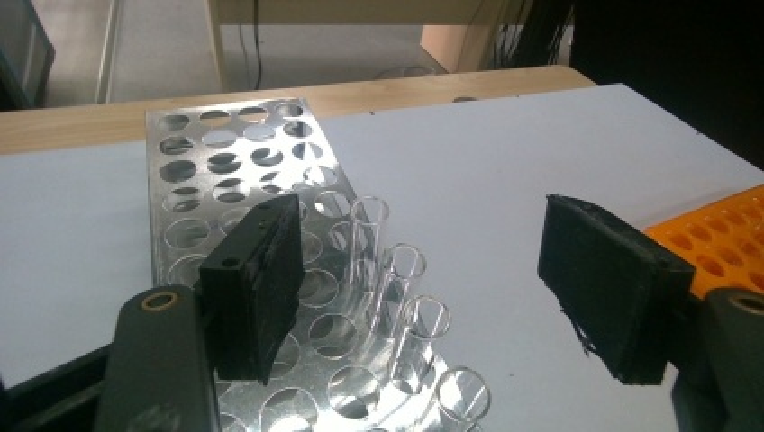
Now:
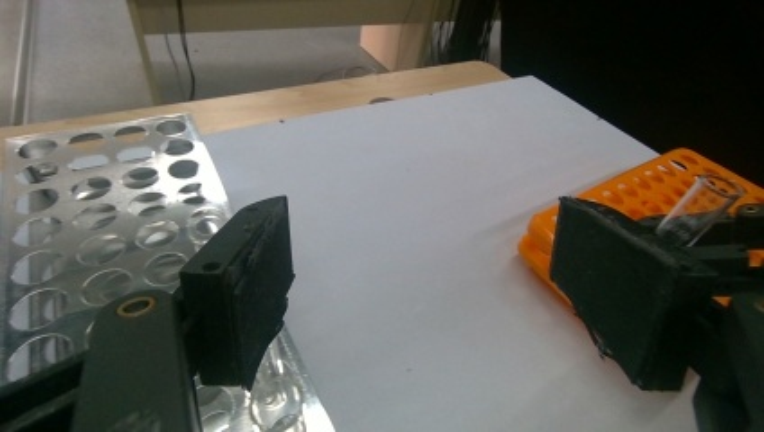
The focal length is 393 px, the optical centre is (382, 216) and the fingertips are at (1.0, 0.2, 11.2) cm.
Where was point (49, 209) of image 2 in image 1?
[190, 180]
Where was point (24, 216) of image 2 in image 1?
[169, 184]
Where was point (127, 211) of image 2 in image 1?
[257, 187]
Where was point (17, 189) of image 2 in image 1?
[160, 159]
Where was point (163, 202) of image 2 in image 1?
[288, 181]
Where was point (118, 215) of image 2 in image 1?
[249, 190]
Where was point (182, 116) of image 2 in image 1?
[298, 100]
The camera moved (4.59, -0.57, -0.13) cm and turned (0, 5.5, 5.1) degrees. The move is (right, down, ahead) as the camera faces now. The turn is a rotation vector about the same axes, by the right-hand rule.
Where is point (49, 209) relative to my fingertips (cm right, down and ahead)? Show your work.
Match in image 1: (190, 180)
Lens distortion: small
Corrected for the turn = (190, 180) rotated by (0, -5.5, -5.1) degrees = (138, 198)
Parallax in x = 138 − 49 = 89 px
Pixels from centre = 138 − 382 = -244 px
Depth = (focal length × move right − pixels from centre × move ahead) ÷ parallax = (393 × 4.59 − (-244) × (-0.13)) ÷ 89 = (1803.87 − 31.72) ÷ 89 = 1772.15 ÷ 89 = 19.9 cm
Right of the camera ≈ -17.1 cm
Down from the camera ≈ -0.3 cm
From the fingertips = (right, down, depth) − fingertips = (-17.1, -0.3, 19.9) − (1.0, 0.2, 11.2) = (-18.1, -0.5, 8.7) cm
Is that point where the fingertips would close? no
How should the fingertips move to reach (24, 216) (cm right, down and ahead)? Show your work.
Match in image 1: (169, 184)
Lens distortion: small
Corrected for the turn = (169, 184) rotated by (0, -5.5, -5.1) degrees = (115, 204)
Parallax in x = 115 − 24 = 91 px
Pixels from centre = 115 − 382 = -267 px
Depth = (focal length × move right − pixels from centre × move ahead) ÷ parallax = (393 × 4.59 − (-267) × (-0.13)) ÷ 91 = (1803.87 − 34.71) ÷ 91 = 1769.16 ÷ 91 = 19.4 cm
Right of the camera ≈ -17.9 cm
Down from the camera ≈ 0.0 cm
From the fingertips = (right, down, depth) − fingertips = (-17.9, 0.0, 19.4) − (1.0, 0.2, 11.2) = (-18.9, -0.2, 8.2) cm
Is that point where the fingertips would close? no
